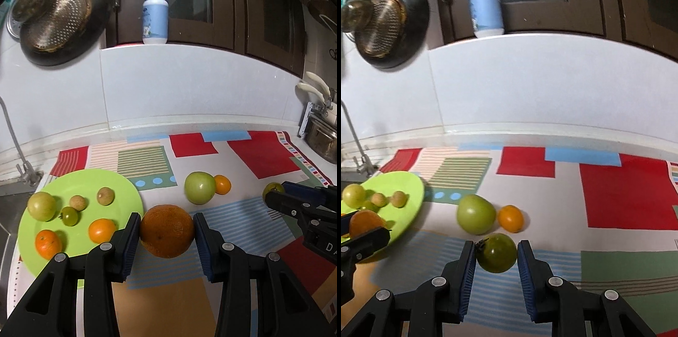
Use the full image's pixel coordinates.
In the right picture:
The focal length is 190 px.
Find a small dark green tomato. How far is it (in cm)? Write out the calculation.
Location: (496, 252)
Endpoints: (478, 264), (515, 243)
Size in pixels = √((515 − 478)² + (264 − 243)²) = 43 px
Physical size ≈ 2.7 cm
Distance = focal length × physical size ÷ size in pixels = 190 × 2.7 ÷ 43 = 11.9 cm
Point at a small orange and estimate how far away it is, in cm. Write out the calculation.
Location: (509, 218)
Endpoints: (505, 206), (516, 232)
Size in pixels = √((516 − 505)² + (232 − 206)²) = 28 px
Physical size ≈ 3.6 cm
Distance = focal length × physical size ÷ size in pixels = 190 × 3.6 ÷ 28 = 24.4 cm
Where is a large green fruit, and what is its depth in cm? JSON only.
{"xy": [476, 213], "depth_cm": 21.7}
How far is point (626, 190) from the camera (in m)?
0.267
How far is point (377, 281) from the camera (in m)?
0.192
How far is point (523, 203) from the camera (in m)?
0.279
